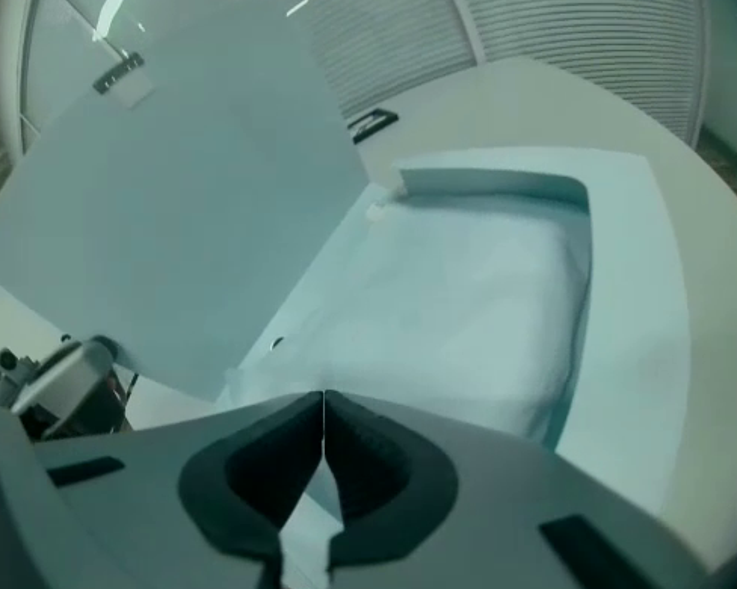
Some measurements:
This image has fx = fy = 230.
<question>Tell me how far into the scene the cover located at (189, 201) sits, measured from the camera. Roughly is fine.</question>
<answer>5 in from the camera.</answer>
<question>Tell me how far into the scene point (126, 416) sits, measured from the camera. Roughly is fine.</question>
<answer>12 in from the camera.</answer>
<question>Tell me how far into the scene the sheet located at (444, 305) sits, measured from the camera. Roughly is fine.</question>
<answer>7 in from the camera.</answer>
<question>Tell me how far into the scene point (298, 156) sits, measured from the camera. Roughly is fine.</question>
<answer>8 in from the camera.</answer>
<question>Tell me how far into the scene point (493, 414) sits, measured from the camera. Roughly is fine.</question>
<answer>5 in from the camera.</answer>
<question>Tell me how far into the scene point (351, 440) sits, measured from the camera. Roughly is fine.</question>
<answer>3 in from the camera.</answer>
